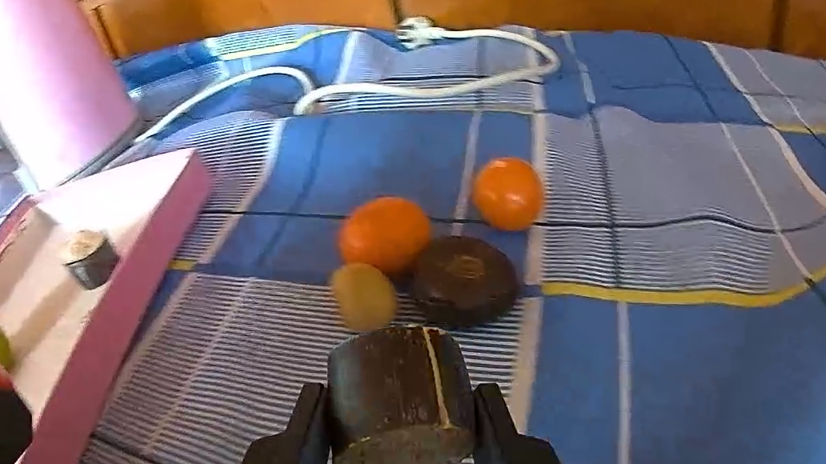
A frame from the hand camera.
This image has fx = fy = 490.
> With y measured downward from the top of the image, whose center has the higher y number, the larger dark brown cylinder near x=398, y=401 or the kiwi?
A) the kiwi
B) the larger dark brown cylinder
B
> If the dark round fruit near x=464, y=279 were picked up and set down right beside the larger dark brown cylinder near x=398, y=401, would it have moved mostly away from the camera or toward the camera?
A) away from the camera
B) toward the camera
B
> Towing the kiwi and the larger dark brown cylinder near x=398, y=401 away from the lens together, is the larger dark brown cylinder near x=398, y=401 the trailing one?
A) no
B) yes
B
